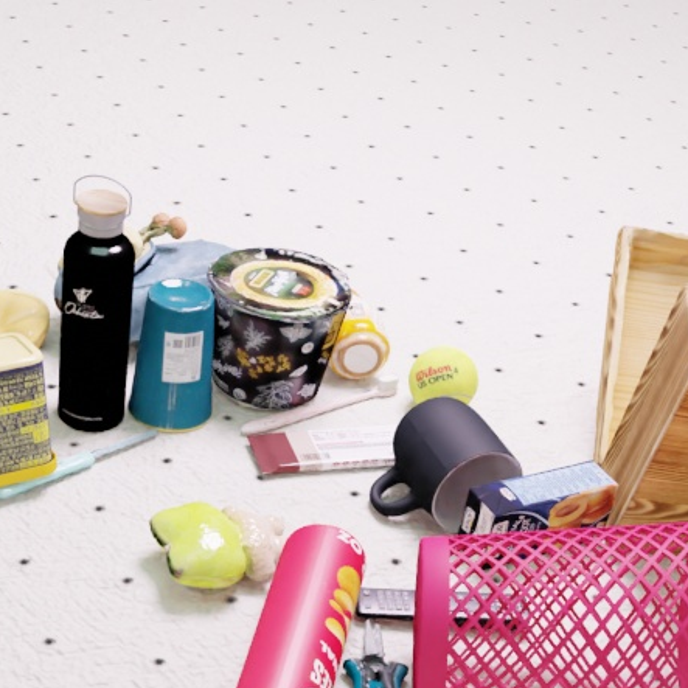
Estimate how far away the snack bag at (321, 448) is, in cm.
127.9
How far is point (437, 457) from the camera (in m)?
1.179
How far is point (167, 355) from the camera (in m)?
1.236
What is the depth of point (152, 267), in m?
1.318
